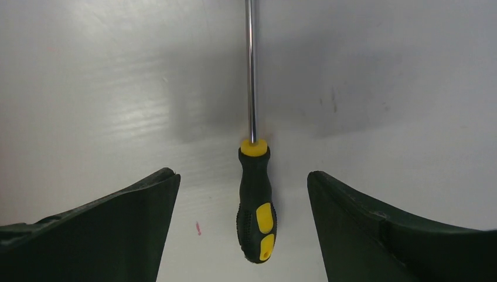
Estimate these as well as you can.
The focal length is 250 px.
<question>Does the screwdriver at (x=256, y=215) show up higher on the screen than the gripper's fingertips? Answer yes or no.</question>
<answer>No.</answer>
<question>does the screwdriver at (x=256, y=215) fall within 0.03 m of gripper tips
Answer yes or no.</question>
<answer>No.</answer>
